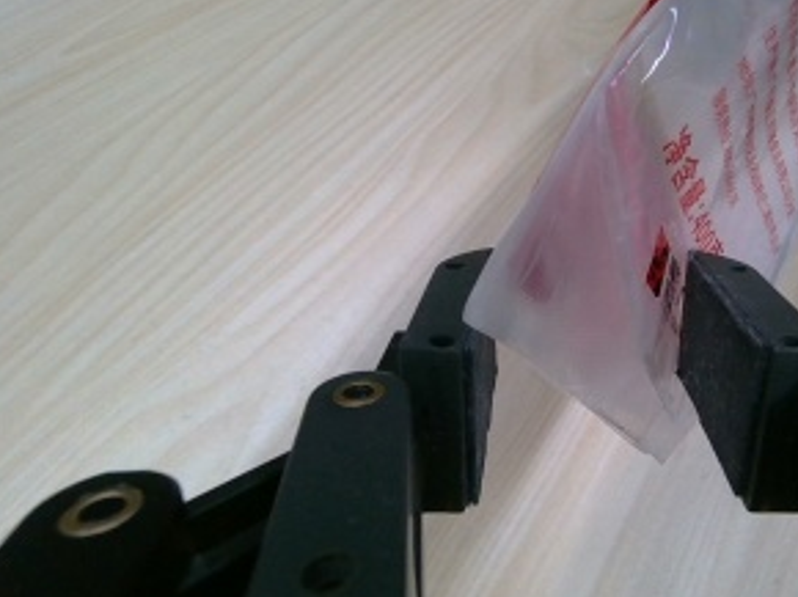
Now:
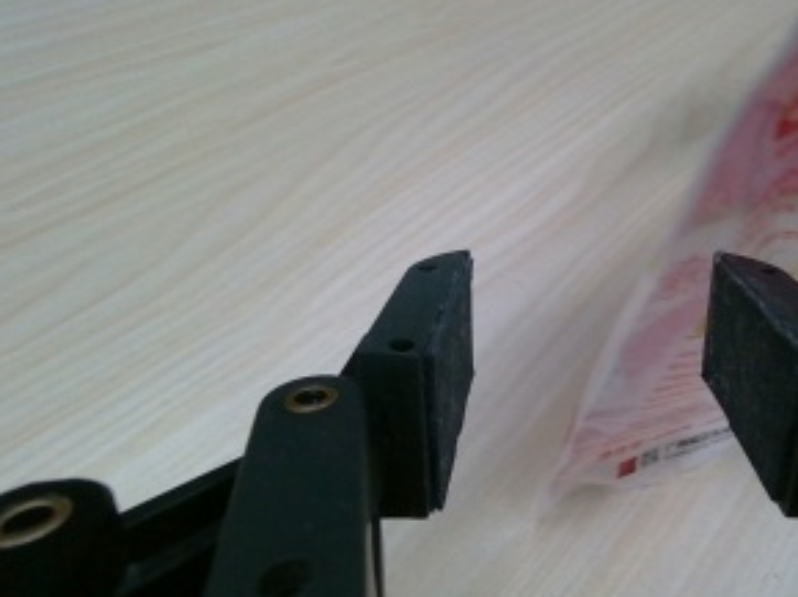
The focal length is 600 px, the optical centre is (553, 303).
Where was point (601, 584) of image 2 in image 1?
out of view
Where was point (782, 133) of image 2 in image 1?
moved
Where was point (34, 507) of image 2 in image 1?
on the gripper
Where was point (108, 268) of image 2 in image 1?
out of view
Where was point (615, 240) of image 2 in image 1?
[452, 236]
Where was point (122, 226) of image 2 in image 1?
out of view
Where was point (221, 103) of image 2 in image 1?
out of view
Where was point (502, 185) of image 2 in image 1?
[306, 183]
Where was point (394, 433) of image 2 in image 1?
on the gripper
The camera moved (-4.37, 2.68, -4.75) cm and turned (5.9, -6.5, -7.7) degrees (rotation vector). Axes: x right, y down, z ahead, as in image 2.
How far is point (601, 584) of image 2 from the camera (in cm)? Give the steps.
Match in image 1: out of view, so can't triangulate
Depth ≈ 21.1 cm
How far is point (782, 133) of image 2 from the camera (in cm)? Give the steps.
Match in image 1: it moved, so can't triangulate
Depth ≈ 10.3 cm
